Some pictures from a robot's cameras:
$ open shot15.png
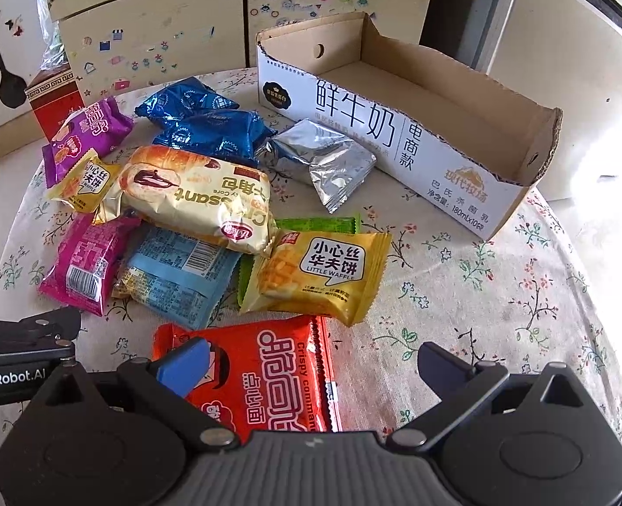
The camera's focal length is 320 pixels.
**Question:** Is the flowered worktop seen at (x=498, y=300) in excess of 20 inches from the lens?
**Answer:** No

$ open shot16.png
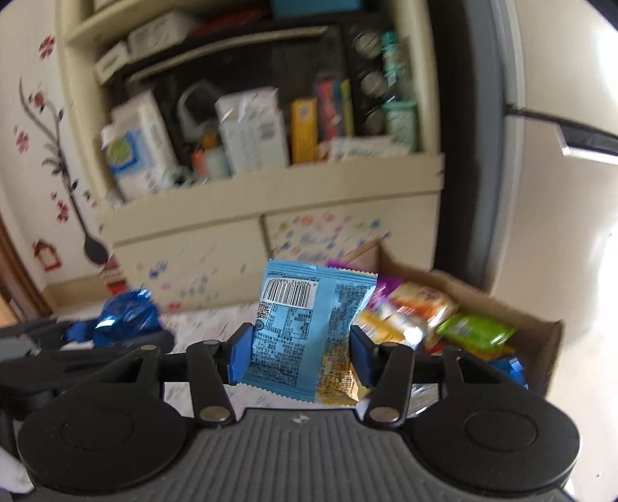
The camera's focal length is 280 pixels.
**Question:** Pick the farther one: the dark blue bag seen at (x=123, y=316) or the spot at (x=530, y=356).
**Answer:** The spot at (x=530, y=356)

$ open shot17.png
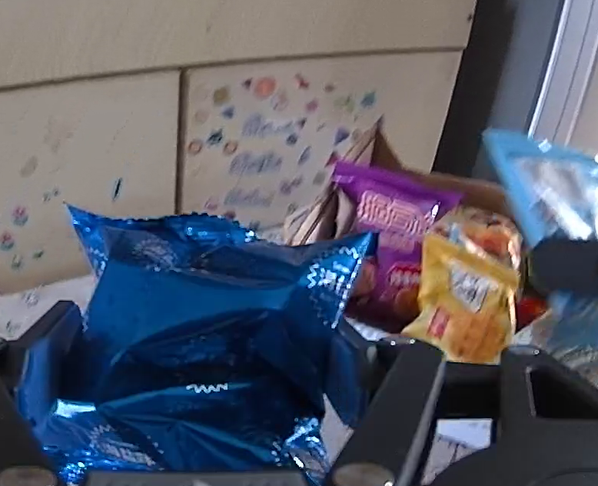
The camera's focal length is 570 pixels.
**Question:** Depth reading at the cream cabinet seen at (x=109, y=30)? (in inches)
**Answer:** 12 inches

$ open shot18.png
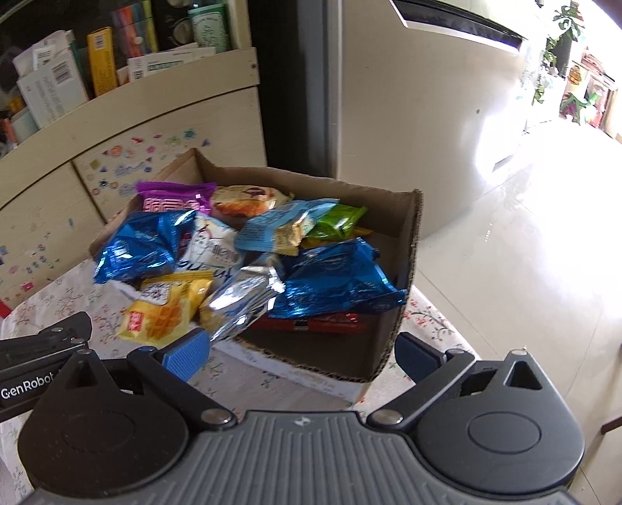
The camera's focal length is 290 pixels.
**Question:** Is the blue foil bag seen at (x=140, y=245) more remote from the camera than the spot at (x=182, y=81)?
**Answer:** No

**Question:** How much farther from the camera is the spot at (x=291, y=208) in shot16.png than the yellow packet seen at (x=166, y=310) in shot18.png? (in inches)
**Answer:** 8 inches

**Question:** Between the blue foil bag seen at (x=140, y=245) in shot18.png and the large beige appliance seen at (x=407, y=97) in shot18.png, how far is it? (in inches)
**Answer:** 15 inches

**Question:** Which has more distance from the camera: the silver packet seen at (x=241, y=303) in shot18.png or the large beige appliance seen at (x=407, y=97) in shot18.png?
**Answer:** The large beige appliance

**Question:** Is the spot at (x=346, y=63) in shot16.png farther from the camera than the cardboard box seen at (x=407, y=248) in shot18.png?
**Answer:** Yes

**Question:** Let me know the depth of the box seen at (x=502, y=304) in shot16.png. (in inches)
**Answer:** 11 inches

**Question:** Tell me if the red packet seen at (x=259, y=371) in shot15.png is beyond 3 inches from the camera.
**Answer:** Yes

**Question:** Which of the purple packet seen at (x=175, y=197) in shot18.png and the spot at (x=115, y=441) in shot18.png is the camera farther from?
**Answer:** The purple packet seen at (x=175, y=197) in shot18.png

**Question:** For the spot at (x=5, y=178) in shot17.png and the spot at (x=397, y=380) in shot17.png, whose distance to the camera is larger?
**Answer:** The spot at (x=5, y=178) in shot17.png

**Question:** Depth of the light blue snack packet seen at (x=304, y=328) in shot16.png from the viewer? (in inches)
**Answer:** 5 inches

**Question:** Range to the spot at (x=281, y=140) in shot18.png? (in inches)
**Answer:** 19 inches

